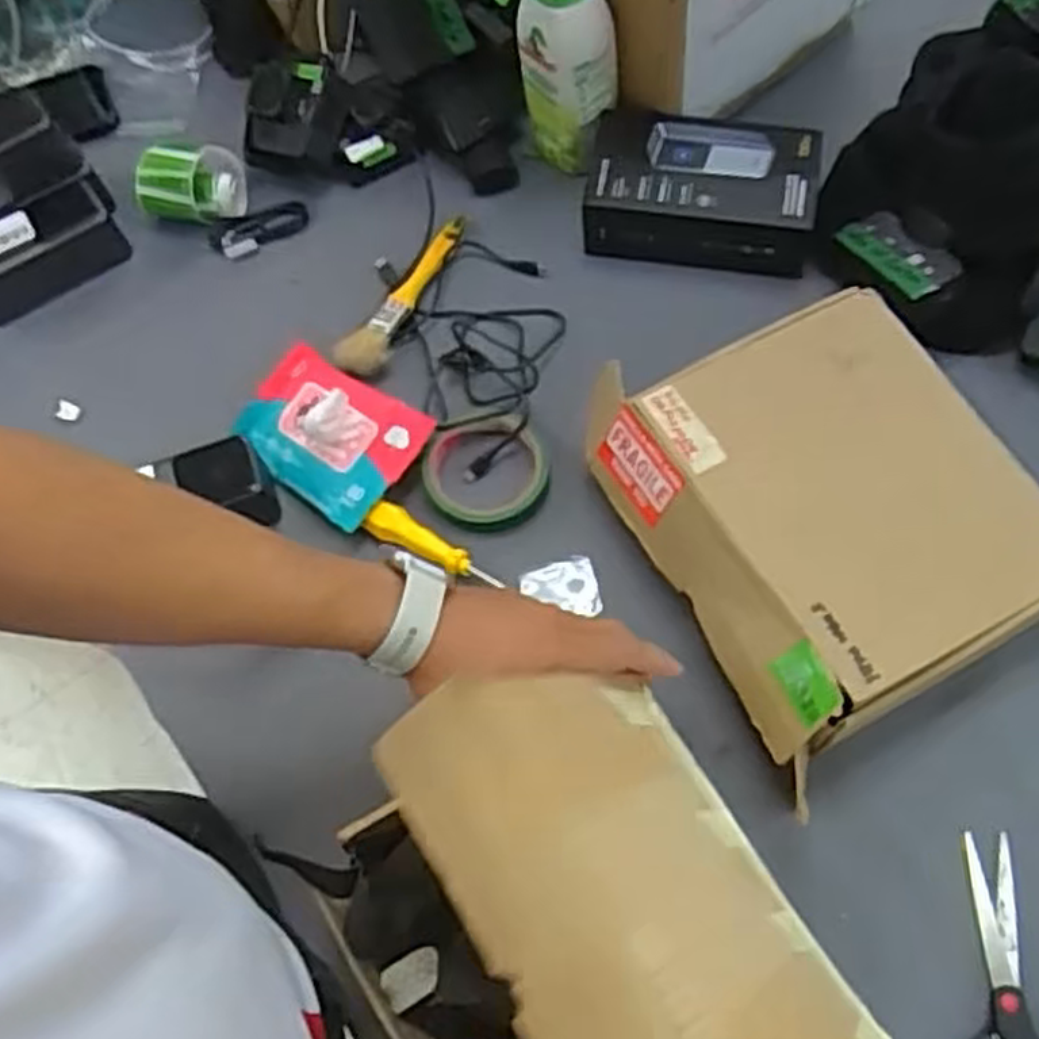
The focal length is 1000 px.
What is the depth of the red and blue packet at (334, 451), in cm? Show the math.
Edges: (258, 387), (397, 483)
Actual size across the line of sight ≈ 12.6 cm
Size in pixels = √((397 - 258)² + (483 - 387)²) = 169 px
Distance from the camera = focal length × actual size / size in pixels = 1000 × 12.6 / 169 = 74.6 cm
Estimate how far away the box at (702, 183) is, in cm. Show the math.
Edges: (586, 180), (816, 207)
Actual size across the line of sight ≈ 18.6 cm
Size in pixels = √((816 - 586)² + (207 - 180)²) = 232 px
Distance from the camera = focal length × actual size / size in pixels = 1000 × 18.6 / 232 = 80.2 cm
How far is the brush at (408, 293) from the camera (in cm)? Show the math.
Edges: (454, 219), (350, 374)
Actual size across the line of sight ≈ 14.8 cm
Size in pixels = √((454 - 350)² + (374 - 219)²) = 187 px
Distance from the camera = focal length × actual size / size in pixels = 1000 × 14.8 / 187 = 79.1 cm
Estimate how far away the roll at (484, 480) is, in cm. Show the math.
Edges: (420, 473), (550, 473)
Actual size across the line of sight ≈ 9.6 cm
Size in pixels = 550 - 420 = 130 px
Distance from the camera = focal length × actual size / size in pixels = 1000 × 9.6 / 130 = 73.8 cm
